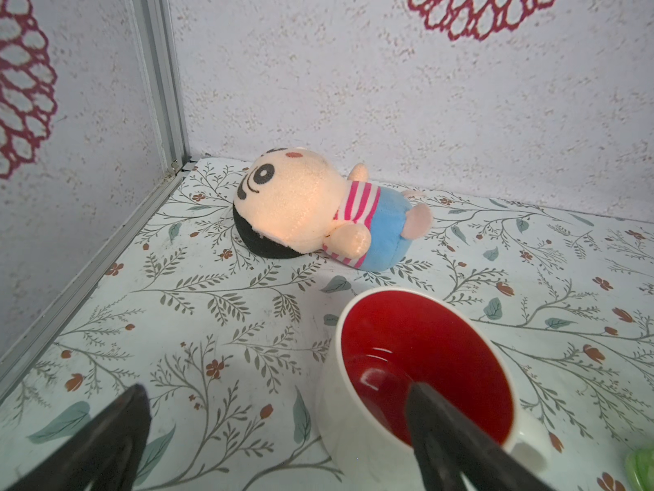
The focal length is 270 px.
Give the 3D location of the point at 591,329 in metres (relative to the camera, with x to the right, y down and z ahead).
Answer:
(0.237, 0.072, 0.296)

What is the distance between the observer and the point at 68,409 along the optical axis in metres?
0.155

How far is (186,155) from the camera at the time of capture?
0.440 meters

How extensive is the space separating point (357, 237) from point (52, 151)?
298mm

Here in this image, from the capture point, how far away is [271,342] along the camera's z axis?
8.61 inches

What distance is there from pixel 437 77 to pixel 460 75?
0.088 ft

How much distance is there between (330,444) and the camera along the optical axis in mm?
167

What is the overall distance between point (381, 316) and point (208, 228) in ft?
0.703

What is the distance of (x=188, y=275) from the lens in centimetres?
24.8

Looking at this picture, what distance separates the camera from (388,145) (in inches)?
17.37

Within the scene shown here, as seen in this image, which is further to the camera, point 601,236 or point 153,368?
point 601,236

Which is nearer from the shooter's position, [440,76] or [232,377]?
[232,377]

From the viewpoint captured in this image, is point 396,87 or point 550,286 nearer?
point 550,286

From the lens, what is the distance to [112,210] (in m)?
0.318

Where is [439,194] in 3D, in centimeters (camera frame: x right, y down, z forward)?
(15.8, -7.0, 43.2)

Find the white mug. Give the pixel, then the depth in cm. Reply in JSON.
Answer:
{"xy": [354, 424], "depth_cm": 13.0}

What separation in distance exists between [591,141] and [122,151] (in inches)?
25.01

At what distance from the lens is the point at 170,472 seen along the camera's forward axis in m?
0.149
